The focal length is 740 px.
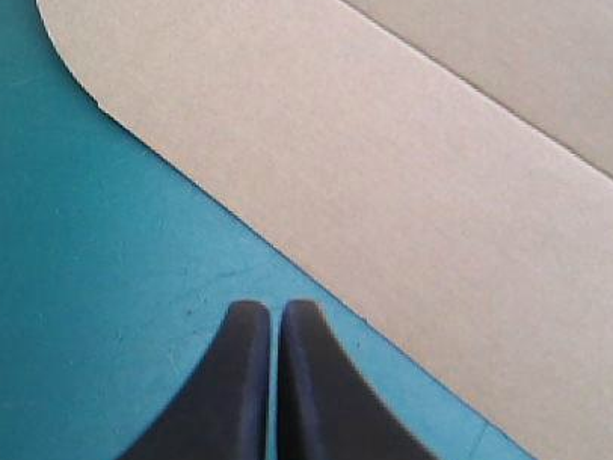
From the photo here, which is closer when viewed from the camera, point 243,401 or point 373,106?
point 243,401

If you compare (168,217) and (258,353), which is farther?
(168,217)

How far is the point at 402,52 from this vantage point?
320mm

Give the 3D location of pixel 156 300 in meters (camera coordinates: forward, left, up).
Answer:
(0.294, 0.059, -0.028)

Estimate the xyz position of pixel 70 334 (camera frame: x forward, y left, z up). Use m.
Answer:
(0.291, 0.092, -0.040)

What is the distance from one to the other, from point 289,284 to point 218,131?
7.1cm

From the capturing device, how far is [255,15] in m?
0.325

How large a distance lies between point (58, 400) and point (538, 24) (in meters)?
0.250

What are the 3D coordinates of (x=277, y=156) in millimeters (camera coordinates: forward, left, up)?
(309, 12, 31)

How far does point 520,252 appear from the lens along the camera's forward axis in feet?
0.989

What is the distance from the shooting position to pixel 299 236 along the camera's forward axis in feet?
0.990

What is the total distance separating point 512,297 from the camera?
11.70 inches

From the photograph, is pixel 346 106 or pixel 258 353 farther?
pixel 346 106

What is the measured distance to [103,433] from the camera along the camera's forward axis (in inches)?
11.12

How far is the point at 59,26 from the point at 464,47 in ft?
0.587

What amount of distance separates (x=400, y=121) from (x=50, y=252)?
154mm

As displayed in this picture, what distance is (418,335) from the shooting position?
11.54 inches

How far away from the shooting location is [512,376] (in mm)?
290

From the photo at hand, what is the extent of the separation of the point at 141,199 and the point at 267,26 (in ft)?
0.310

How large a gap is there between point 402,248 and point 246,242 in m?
0.062

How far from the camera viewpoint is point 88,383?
287 mm
